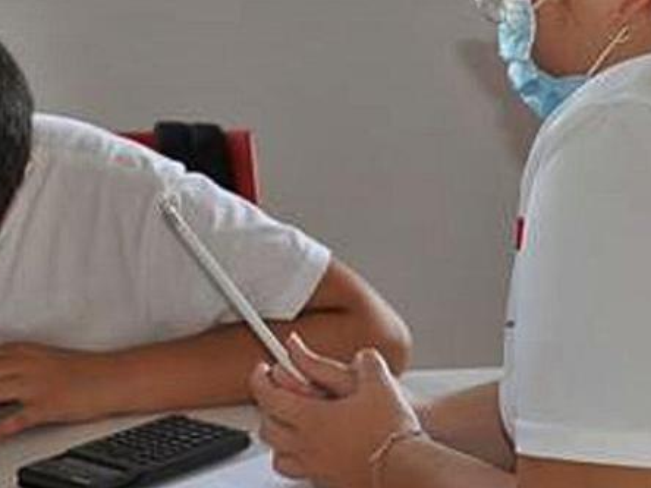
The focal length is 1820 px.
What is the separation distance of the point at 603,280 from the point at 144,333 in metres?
0.75

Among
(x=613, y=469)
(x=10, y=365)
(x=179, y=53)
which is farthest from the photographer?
(x=179, y=53)

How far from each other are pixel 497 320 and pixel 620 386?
1619mm

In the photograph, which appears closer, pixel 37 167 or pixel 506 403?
pixel 506 403

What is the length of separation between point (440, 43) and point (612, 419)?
1531mm

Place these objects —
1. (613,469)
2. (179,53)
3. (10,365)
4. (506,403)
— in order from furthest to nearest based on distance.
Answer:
1. (179,53)
2. (10,365)
3. (506,403)
4. (613,469)

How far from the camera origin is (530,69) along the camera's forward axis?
141cm

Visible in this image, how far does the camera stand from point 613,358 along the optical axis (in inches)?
41.2

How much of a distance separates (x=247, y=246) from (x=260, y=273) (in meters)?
0.03

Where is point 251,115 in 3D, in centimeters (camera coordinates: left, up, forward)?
(10, 18, 255)

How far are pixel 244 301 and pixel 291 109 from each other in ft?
3.29

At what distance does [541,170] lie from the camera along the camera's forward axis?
45.1 inches

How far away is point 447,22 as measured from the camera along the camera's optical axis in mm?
2521

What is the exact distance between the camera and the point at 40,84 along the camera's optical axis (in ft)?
8.28

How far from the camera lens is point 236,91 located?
99.9 inches

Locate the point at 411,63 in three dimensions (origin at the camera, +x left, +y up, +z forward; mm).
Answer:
(-120, 252, 2537)

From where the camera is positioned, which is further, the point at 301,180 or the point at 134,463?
the point at 301,180

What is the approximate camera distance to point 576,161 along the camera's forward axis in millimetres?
1095

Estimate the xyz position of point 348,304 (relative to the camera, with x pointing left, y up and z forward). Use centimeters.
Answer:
(-2, -6, 170)

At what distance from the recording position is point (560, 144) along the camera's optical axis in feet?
3.67

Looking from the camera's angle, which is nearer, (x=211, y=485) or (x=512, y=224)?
(x=211, y=485)

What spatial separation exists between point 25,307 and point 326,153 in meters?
0.91

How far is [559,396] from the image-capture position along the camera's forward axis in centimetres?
107
